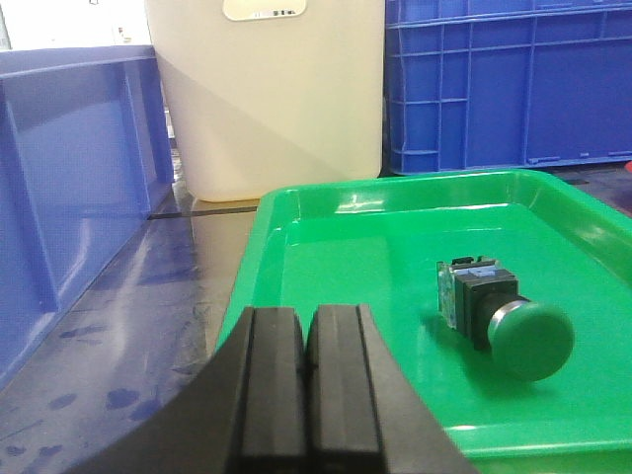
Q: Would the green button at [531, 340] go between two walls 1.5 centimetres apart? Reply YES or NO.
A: NO.
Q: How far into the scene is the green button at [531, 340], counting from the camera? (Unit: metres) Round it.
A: 0.22 metres.
